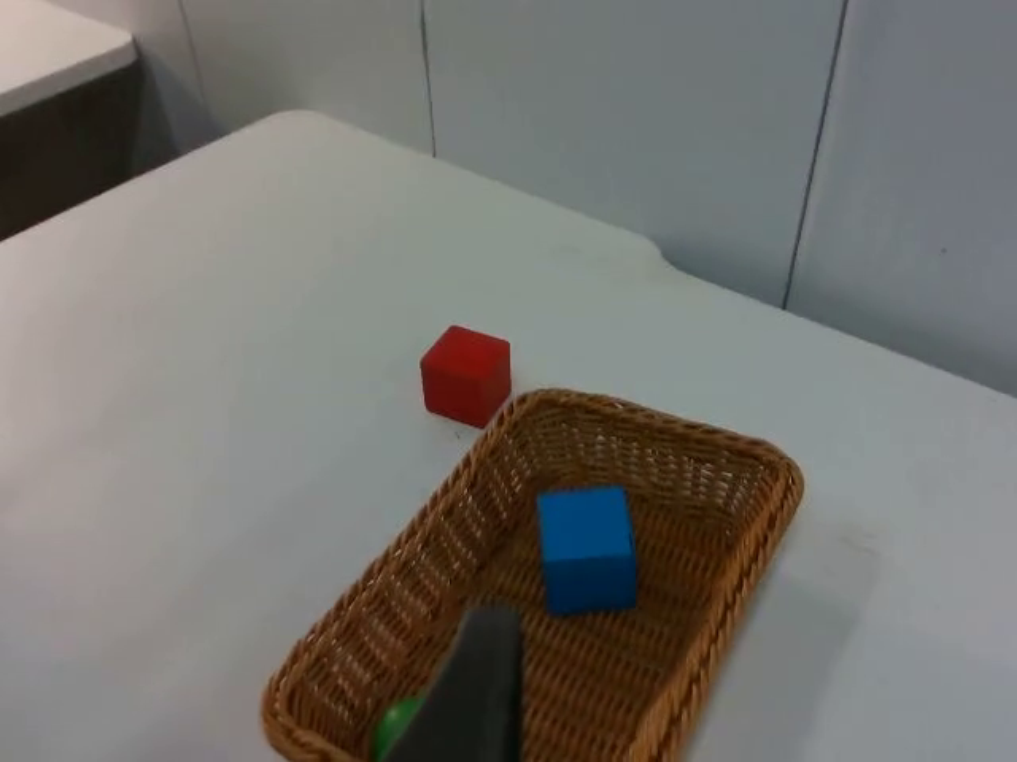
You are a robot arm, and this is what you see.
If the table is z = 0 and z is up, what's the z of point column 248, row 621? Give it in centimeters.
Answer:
Approximately 0.0 cm
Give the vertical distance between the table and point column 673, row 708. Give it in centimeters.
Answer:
Approximately 6.6 cm
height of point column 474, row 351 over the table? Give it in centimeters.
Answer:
Approximately 4.8 cm
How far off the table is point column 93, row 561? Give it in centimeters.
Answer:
Approximately 0.0 cm
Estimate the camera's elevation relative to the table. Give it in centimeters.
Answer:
Approximately 46.9 cm
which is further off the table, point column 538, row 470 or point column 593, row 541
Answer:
Point column 593, row 541
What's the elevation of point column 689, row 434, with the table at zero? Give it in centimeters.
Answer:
Approximately 6.1 cm
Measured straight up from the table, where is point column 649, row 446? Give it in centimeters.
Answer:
Approximately 4.5 cm
